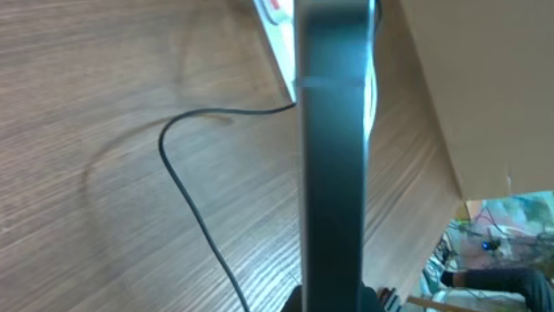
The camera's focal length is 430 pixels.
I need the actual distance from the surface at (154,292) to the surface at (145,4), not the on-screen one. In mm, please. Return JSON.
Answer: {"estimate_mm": 269}
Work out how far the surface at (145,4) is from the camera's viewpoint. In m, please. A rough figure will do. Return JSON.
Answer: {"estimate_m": 0.43}
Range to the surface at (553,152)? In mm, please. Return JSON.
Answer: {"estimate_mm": 759}
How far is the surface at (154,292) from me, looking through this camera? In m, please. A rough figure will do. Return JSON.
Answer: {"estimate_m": 0.39}
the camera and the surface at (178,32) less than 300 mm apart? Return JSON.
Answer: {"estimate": false}
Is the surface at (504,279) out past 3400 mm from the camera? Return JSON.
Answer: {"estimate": false}
